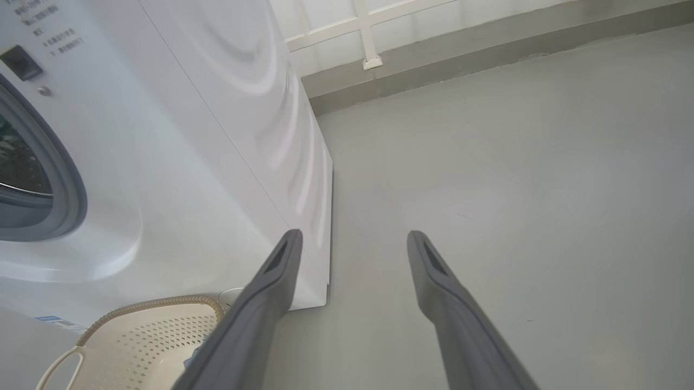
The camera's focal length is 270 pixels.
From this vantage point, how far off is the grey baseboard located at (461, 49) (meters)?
about 0.945 m
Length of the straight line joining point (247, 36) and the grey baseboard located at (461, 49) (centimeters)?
about 86.7 cm
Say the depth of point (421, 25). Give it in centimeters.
about 105.4 cm
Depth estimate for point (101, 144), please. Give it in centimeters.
about 24.1 cm
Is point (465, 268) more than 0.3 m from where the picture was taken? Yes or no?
yes
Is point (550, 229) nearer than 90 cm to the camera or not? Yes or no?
yes
